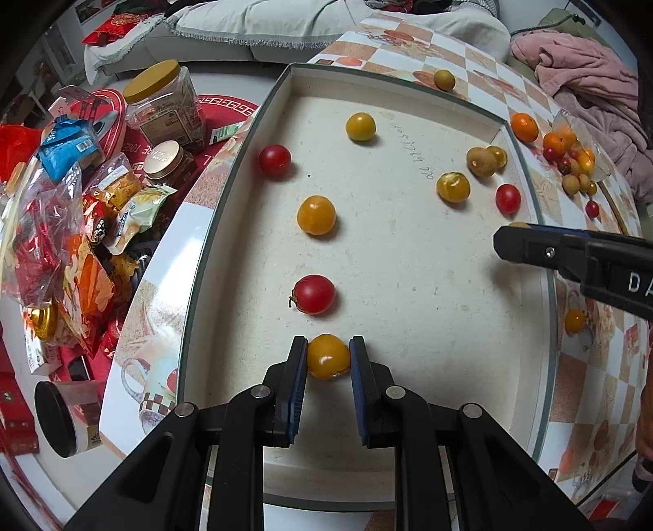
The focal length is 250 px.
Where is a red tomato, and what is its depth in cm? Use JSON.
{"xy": [314, 293], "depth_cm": 12.2}
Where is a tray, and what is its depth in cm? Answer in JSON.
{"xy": [459, 323], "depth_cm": 14.0}
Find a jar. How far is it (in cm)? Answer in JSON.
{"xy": [168, 164], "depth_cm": 30.4}
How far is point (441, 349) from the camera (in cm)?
13.5
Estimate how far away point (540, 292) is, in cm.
13.1
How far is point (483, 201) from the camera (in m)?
0.167
